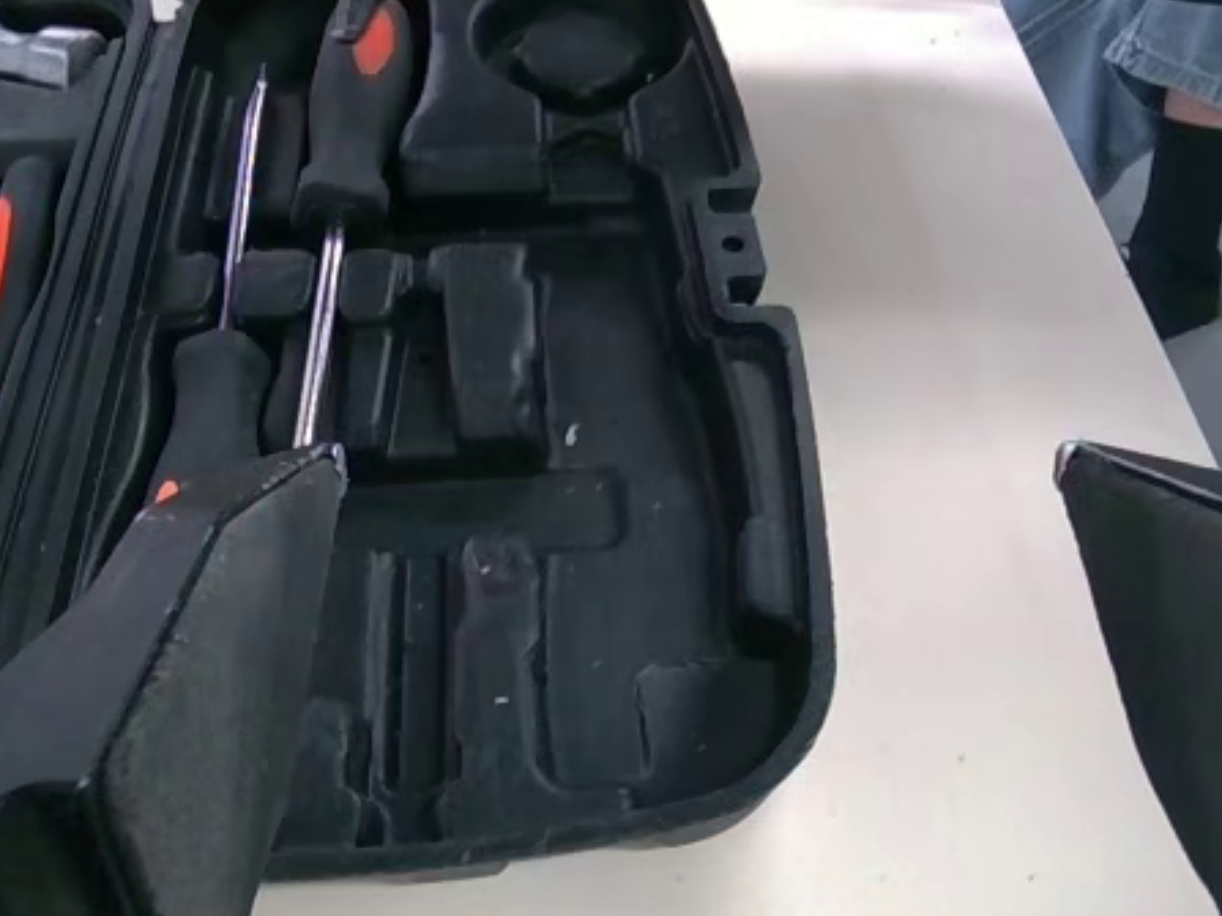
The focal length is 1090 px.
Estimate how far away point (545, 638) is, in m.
0.196
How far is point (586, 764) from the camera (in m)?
0.183
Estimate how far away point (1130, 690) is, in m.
0.091
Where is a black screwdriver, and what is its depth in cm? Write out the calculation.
Pixel: (359, 94)
Edge pixels: (294, 211), (369, 226)
Size in pixels = sqrt((369 - 294)^2 + (226 - 211)^2) = 76 px
Actual size ≈ 1.8 cm
Depth = focal length * actual size / size in pixels = 1090 * 1.8 / 76 = 25.8 cm
